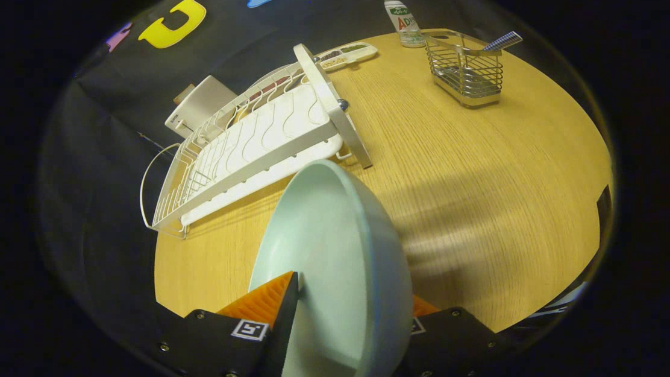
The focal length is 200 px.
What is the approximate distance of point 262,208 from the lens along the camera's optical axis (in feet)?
0.862

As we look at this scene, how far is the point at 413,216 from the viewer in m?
0.167

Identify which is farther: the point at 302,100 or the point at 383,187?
the point at 302,100

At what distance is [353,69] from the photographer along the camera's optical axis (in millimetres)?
371

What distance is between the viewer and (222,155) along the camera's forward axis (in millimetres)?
379

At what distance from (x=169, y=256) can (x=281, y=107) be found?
50.9 centimetres

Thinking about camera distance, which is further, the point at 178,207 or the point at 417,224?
the point at 178,207

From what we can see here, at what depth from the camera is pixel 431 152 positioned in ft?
0.639

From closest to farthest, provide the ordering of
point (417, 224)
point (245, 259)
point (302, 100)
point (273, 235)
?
point (417, 224), point (273, 235), point (245, 259), point (302, 100)

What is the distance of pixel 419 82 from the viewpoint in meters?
0.268

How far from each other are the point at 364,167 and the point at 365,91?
0.194 metres

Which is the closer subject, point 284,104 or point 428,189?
point 428,189

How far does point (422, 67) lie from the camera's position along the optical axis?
28.9 centimetres

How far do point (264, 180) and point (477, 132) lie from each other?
0.284 meters

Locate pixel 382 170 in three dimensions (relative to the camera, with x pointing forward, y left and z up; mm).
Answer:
(210, -52, 23)

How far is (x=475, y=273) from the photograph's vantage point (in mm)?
113

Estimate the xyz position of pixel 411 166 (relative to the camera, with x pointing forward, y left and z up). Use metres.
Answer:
(0.196, -0.081, 0.027)

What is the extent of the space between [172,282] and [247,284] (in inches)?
12.14

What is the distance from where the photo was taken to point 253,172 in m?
0.186

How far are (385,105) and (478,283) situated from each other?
28.3 centimetres

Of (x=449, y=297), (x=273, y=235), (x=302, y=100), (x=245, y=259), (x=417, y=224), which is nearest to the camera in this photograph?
(x=449, y=297)

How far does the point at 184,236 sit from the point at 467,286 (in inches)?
19.80

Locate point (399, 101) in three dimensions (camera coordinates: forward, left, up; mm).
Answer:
(261, -98, 151)
